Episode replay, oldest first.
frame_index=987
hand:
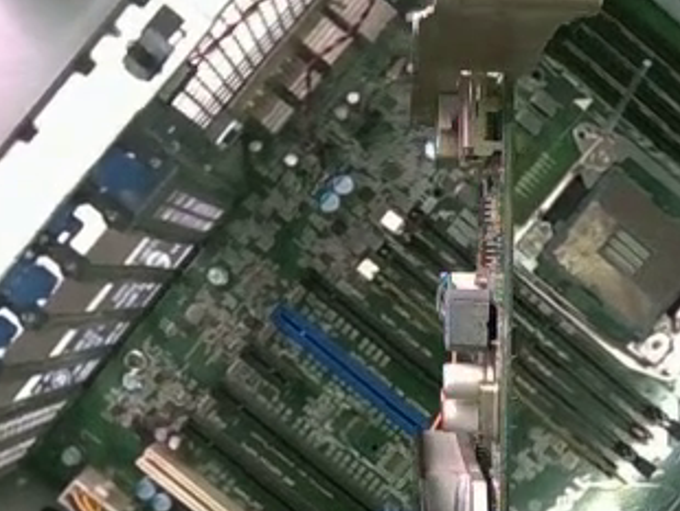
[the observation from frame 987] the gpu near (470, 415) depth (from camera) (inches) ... 6.0
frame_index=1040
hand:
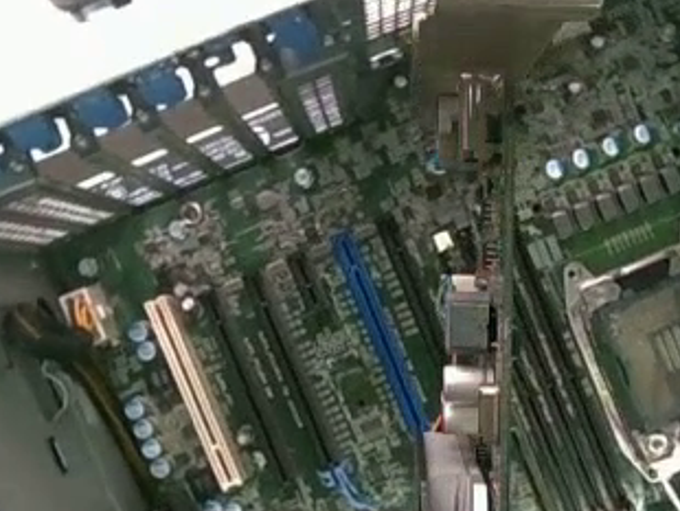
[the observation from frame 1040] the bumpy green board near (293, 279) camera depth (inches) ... 14.8
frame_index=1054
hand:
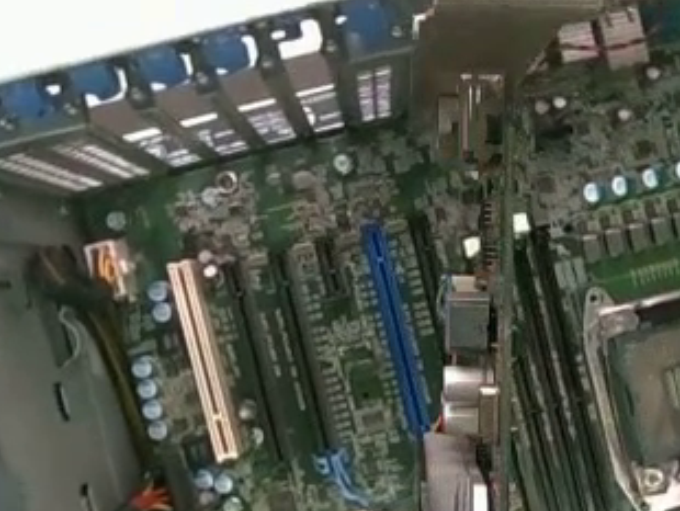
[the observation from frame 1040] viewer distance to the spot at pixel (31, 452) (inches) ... 11.9
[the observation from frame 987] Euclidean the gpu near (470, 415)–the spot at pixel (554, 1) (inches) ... 2.8
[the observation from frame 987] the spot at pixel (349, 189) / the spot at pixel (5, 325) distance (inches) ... 6.0
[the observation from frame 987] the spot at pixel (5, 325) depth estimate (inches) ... 10.4
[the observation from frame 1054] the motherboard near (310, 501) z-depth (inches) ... 14.6
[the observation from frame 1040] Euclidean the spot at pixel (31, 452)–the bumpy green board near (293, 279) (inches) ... 5.0
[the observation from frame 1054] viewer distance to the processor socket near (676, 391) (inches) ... 14.2
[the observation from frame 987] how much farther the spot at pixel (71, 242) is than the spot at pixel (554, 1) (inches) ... 5.9
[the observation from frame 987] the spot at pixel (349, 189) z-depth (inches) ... 14.4
